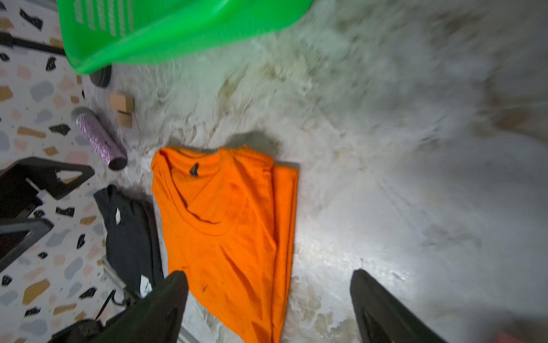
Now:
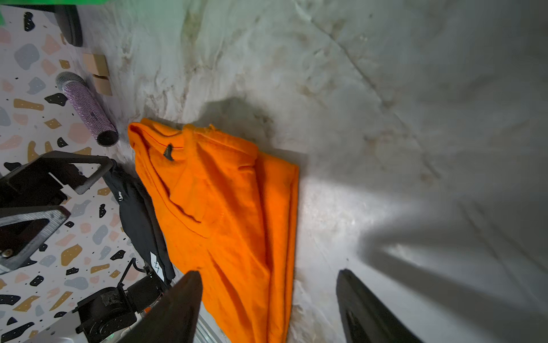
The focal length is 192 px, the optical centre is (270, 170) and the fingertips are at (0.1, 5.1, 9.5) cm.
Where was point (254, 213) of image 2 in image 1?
[269, 201]
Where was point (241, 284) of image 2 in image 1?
[252, 267]
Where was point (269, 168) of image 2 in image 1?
[279, 172]
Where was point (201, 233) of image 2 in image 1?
[216, 232]
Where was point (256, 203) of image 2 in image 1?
[271, 194]
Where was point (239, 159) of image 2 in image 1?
[263, 165]
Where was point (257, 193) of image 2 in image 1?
[271, 188]
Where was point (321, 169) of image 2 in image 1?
[311, 171]
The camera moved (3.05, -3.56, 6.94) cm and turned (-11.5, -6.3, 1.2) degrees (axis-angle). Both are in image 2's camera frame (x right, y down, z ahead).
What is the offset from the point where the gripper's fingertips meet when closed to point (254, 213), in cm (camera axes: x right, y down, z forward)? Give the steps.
In image 1: (269, 201)
Lens distortion: small
Corrected for the turn = (269, 201) rotated by (11.5, 6.3, -1.2) degrees = (290, 162)
Parallax in y = 162 - 213 = -51 px
Pixels from centre = 162 - 170 = -8 px
Depth = (focal length * move down - pixels from centre * move ahead) / parallax = (192 * (-3.56) - (-8) * 6.94) / (-51) = (-683.52 - (-55.52)) / (-51) = -628 / (-51) = 12.3 cm
Right of the camera ~ -1.0 cm
Down from the camera ~ 2.6 cm
From the fingertips = (right, down, depth) - fingertips = (-1.0, 2.6, 12.3) - (0.1, 5.1, 9.5) = (-1.1, -2.5, 2.8) cm
Would the fingertips close on that exact spot? no
